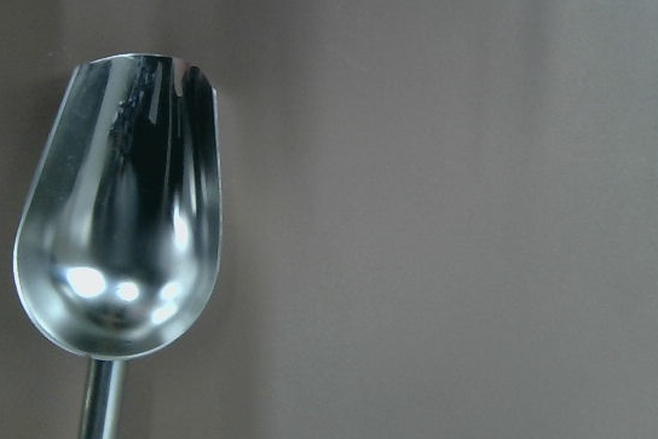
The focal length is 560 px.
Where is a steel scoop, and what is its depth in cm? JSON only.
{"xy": [119, 221], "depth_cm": 27.3}
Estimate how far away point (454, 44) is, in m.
0.285
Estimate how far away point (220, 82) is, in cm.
29.0
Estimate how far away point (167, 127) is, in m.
0.278
